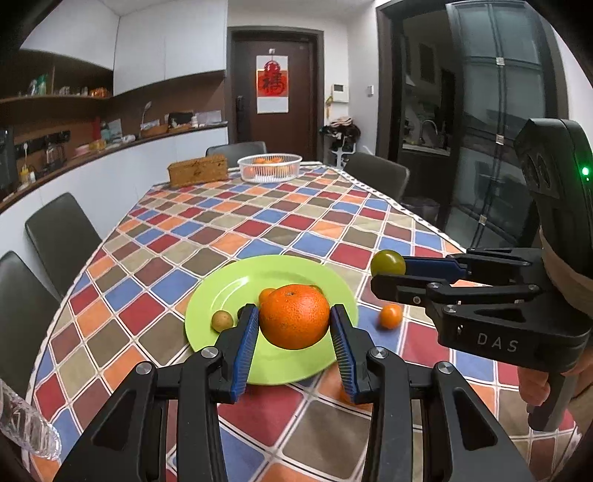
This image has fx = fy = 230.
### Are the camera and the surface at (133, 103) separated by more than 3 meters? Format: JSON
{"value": false}

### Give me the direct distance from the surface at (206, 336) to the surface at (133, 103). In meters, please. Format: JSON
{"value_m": 2.35}

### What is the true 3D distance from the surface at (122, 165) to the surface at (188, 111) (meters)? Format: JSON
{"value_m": 0.79}

